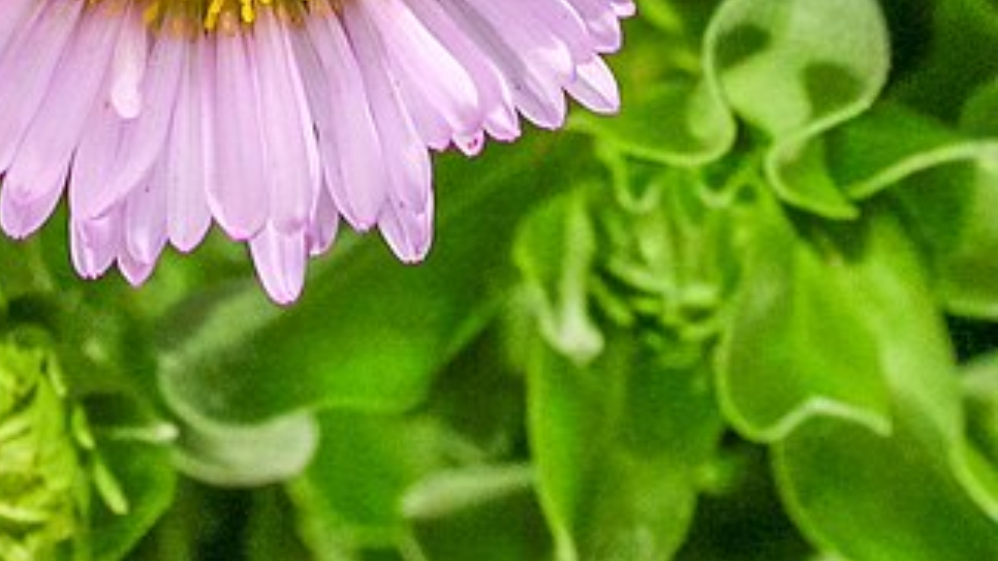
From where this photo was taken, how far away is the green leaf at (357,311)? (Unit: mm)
137 mm

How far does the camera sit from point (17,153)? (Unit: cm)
11.9 cm

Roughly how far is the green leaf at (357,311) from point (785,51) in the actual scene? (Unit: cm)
1.9 cm

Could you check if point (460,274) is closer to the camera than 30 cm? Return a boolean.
true

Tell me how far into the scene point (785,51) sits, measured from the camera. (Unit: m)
0.131 m

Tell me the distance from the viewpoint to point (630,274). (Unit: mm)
135 mm

